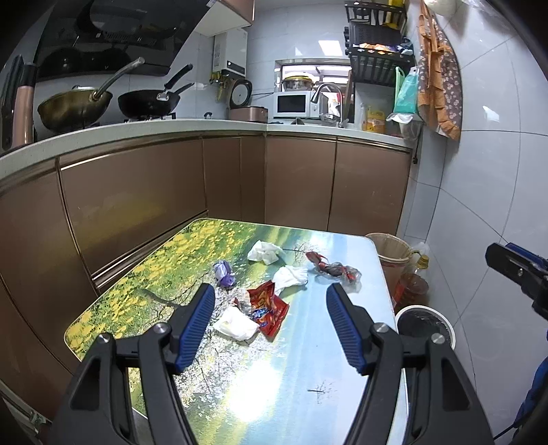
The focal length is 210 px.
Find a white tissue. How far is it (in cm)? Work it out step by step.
Location: (265, 252)
Edge pixels: (251, 249), (277, 256)
Span in pixels = √((277 − 251)² + (256 − 249)²) = 27 px
Real span ≈ 6.2 cm
Distance = focal length × real span / span in pixels = 210 × 6.2 / 27 = 48.2 cm
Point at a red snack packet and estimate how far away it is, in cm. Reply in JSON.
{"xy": [269, 311], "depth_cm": 31.0}
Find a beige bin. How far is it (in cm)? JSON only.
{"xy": [394, 252], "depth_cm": 99.5}
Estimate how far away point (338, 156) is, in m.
1.13
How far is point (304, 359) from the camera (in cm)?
26.0
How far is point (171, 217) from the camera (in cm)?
69.7
